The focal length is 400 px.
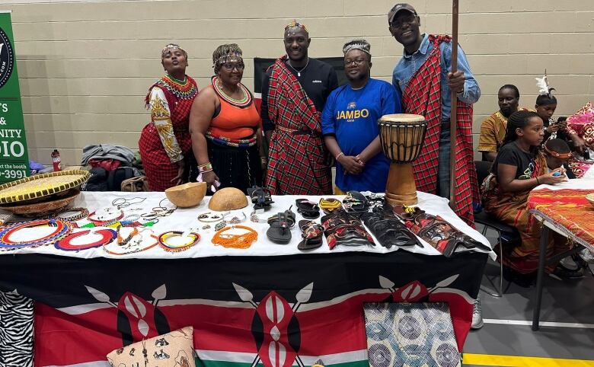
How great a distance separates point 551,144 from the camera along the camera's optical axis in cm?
278

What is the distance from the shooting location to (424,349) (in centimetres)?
145

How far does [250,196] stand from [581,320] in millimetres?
2009

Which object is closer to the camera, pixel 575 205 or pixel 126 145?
pixel 575 205

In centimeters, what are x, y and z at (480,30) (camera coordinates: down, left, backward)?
(-149, -179, -387)

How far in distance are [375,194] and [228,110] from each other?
1.02 m

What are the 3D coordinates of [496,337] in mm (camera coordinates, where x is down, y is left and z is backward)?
(823, -1063, -2119)

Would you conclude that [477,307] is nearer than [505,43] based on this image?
Yes

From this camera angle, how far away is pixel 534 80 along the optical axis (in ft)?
13.0

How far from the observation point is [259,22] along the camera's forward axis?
3994 mm

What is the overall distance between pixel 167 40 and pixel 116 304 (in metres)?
3.26

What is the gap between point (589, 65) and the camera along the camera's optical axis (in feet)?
12.8

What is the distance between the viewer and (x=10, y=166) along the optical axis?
3896mm

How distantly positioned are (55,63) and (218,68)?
2.85 meters

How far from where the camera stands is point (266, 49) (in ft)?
13.3

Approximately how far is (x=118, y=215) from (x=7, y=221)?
1.50 feet

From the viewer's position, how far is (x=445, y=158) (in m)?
2.23

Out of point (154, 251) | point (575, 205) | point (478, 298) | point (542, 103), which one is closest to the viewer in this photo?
point (154, 251)

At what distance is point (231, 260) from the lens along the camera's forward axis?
1.48 metres

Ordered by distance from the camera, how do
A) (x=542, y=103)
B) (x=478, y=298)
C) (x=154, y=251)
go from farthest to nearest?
(x=542, y=103) → (x=478, y=298) → (x=154, y=251)

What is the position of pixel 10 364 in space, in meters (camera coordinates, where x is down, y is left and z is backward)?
(0.71, 1.13, -1.56)

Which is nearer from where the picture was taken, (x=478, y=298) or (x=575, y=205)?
(x=575, y=205)

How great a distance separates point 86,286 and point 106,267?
12cm
